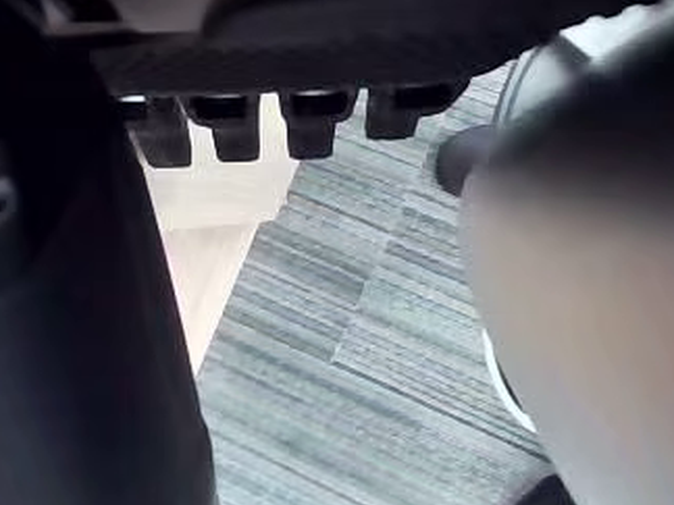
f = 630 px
[request] Estimate the distance between the camera and the spot at pixel 647,474.
[reply] 11.7 centimetres
[request] Estimate the distance between the camera and the spot at pixel 510,468.
[reply] 63.7 centimetres
[request] Estimate the distance between the camera and the spot at pixel 125,84.
[reply] 6.8 centimetres
